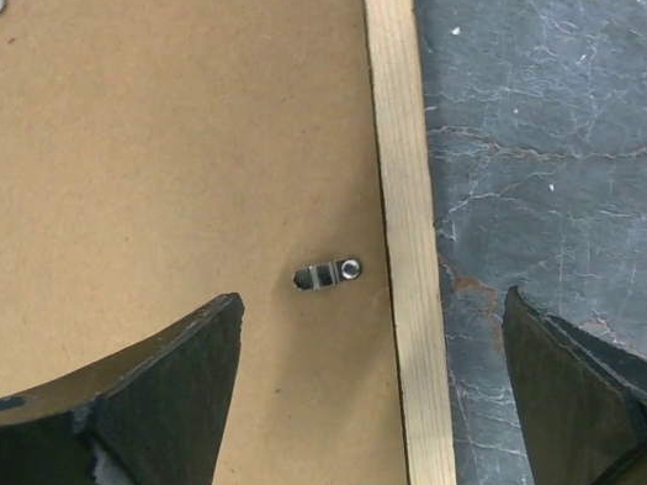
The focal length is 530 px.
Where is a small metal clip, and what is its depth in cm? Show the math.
Pixel: (319, 275)
Opposite edges: (293, 281), (360, 268)
Size in the image = √((360 - 293)² + (281 - 268)²) = 68 px
Real size ≈ 2.3 cm
Distance from the camera = focal length · real size / size in the image = 530 · 2.3 / 68 = 17.9 cm
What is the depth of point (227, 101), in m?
0.179
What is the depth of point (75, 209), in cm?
18.2
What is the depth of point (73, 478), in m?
0.066
